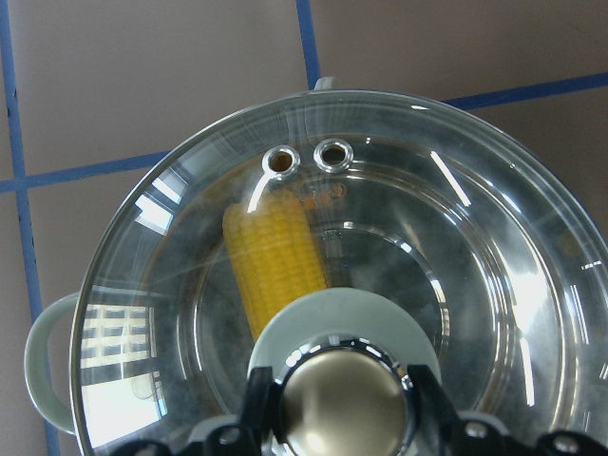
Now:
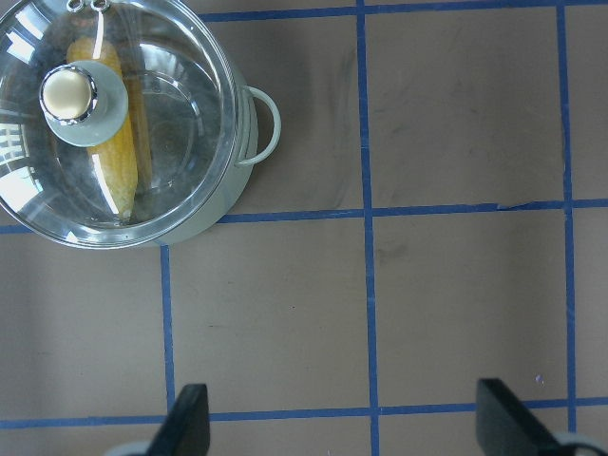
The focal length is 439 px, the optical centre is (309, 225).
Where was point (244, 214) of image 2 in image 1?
hidden
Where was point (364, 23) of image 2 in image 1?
out of view
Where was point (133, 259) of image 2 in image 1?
out of view
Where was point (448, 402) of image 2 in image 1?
out of view
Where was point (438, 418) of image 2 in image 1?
out of view
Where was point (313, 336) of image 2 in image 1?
out of view
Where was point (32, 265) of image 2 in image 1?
out of view
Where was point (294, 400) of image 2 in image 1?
out of view
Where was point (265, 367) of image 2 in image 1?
out of view
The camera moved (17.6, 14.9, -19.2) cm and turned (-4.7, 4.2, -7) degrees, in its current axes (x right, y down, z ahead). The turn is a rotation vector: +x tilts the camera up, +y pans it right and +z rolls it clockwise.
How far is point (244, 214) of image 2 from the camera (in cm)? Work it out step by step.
Match in image 1: hidden, so can't triangulate
Depth by eye ≈ 52.0 cm
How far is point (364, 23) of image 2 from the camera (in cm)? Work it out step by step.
Match in image 1: out of view, so can't triangulate
Depth by eye ≈ 51.4 cm
